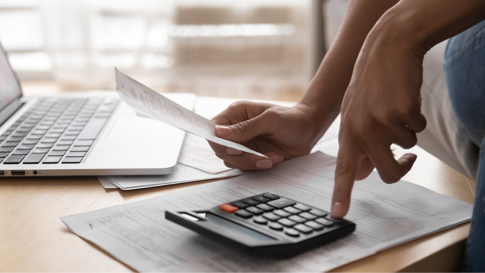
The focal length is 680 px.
How much distance separates the camera from the calculator display screen seen at [237, 227]?
=> 49.8 cm.
Please estimate how far the calculator display screen seen at [237, 227] lies from the white paper seen at [168, 112].
=> 13.2 cm.
Given pixel [404, 15] and the laptop trackpad, return the one closer to the camera.
=> Pixel [404, 15].
Find the distance between the white paper seen at [168, 112] and the camera.
=> 57.8 cm.
Is it more than 40 cm from the camera to the black calculator seen at [265, 224]? Answer yes or no.
=> Yes.
Along the viewing direction, how far away is pixel [369, 11]?
=> 73.6 cm.
